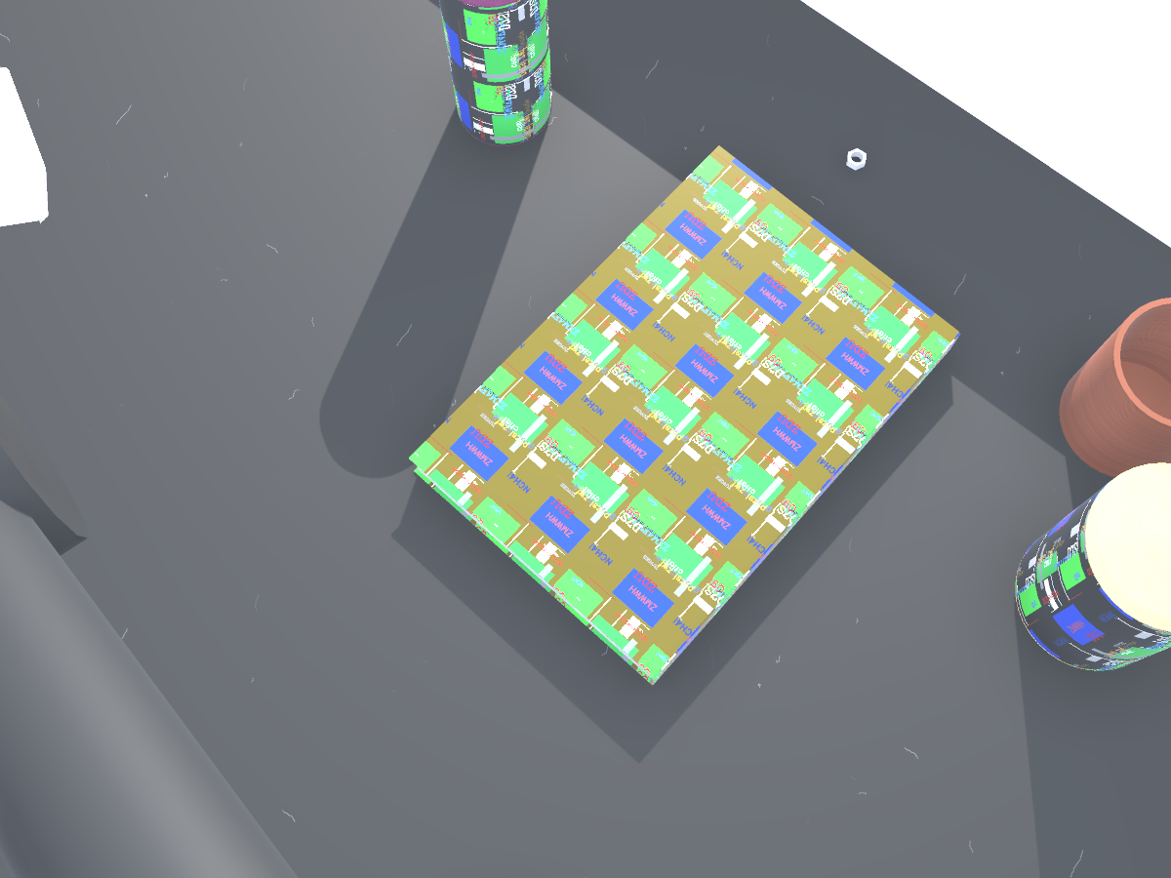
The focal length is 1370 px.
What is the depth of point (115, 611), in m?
0.68
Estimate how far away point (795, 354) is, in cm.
70.0
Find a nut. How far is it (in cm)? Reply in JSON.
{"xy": [858, 154], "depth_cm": 75.9}
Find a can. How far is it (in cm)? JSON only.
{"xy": [1104, 576], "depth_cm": 57.6}
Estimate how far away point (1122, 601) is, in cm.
57.3
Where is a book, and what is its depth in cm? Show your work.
Position in the image: (683, 410)
Endpoints: (528, 574), (831, 233)
Size in pixels = √((831 − 528)² + (574 − 233)²) = 456 px
Actual size ≈ 24.0 cm
Distance from the camera = focal length × actual size / size in pixels = 1370 × 24.0 / 456 = 72.1 cm
